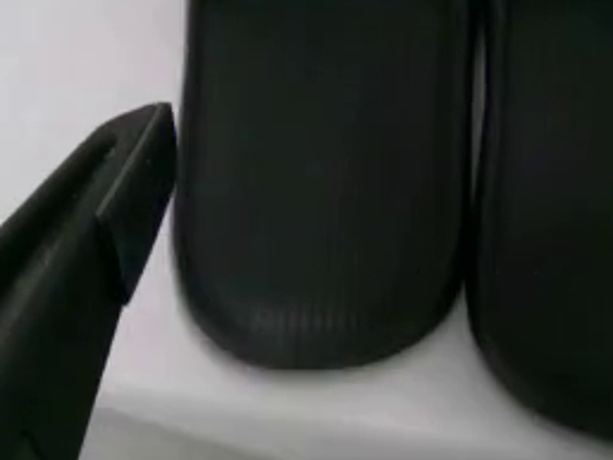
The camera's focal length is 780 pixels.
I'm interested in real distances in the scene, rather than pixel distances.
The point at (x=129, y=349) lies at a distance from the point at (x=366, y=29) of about 10.1 cm.
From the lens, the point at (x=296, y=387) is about 19.6 cm away.
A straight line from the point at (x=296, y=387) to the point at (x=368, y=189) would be 5.1 cm long.
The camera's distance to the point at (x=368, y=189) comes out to 19.3 cm.
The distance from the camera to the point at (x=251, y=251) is 19.5 cm.
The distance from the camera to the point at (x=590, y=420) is 17.3 cm.
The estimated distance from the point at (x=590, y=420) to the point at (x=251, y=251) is 8.9 cm.
